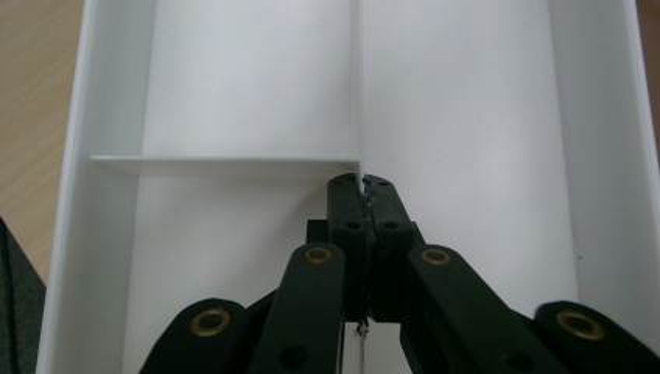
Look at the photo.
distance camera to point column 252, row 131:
0.18 metres
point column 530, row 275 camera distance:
0.16 metres
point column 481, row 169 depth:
0.17 metres
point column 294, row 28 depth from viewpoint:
0.18 metres
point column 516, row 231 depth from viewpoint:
0.17 metres
